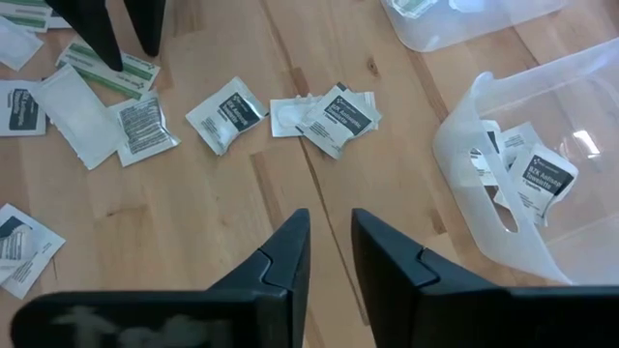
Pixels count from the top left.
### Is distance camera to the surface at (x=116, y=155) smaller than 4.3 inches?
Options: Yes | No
No

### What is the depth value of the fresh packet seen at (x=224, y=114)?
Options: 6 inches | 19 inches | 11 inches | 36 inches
11 inches

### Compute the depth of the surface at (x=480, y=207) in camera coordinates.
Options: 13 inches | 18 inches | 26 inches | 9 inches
9 inches

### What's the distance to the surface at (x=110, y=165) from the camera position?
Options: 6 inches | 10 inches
10 inches

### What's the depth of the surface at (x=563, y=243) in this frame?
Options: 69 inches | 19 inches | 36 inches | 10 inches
10 inches

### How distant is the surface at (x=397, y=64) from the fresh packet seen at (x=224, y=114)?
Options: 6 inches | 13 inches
6 inches

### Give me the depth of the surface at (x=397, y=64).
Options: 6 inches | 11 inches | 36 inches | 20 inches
11 inches

